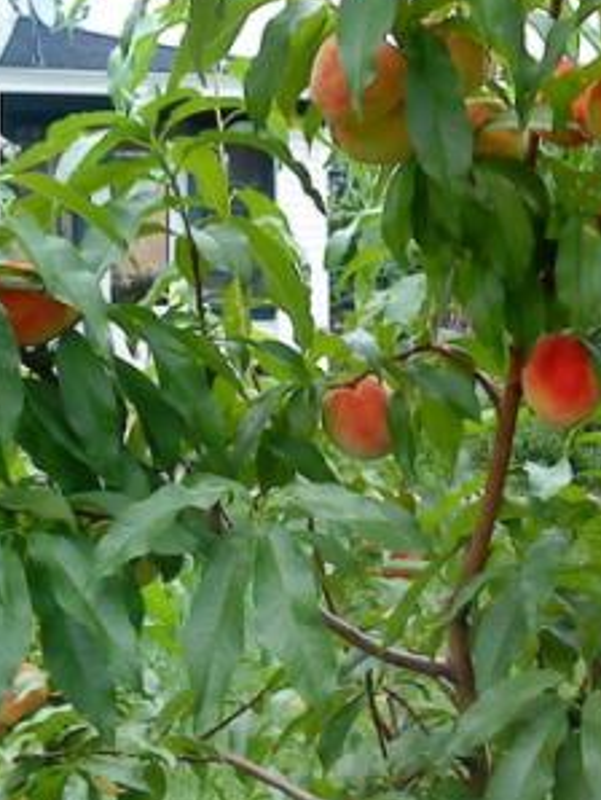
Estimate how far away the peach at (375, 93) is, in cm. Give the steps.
Edges: (309, 82), (405, 82)
True span ≈ 6.2 cm
Span in pixels = 405 - 309 = 96 px
Focal length ≈ 1820 px
Depth = focal length × true span / span in pixels = 1820 × 6.2 / 96 = 117.5 cm
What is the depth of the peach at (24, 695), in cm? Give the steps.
Edges: (37, 666), (6, 727)
True span ≈ 6.3 cm
Span in pixels = √((37 - 6)² + (727 - 666)²) = 68 px
Depth = focal length × true span / span in pixels = 1820 × 6.3 / 68 = 168.6 cm
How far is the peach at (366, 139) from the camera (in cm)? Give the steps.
Edges: (332, 137), (407, 121)
True span ≈ 5.1 cm
Span in pixels = √((407 - 332)² + (137 - 121)²) = 77 px
Depth = focal length × true span / span in pixels = 1820 × 5.1 / 77 = 120.5 cm
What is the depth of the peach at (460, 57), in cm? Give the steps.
Edges: (447, 23), (480, 88)
True span ≈ 4.8 cm
Span in pixels = √((480 - 447)² + (88 - 23)²) = 73 px
Depth = focal length × true span / span in pixels = 1820 × 4.8 / 73 = 119.7 cm
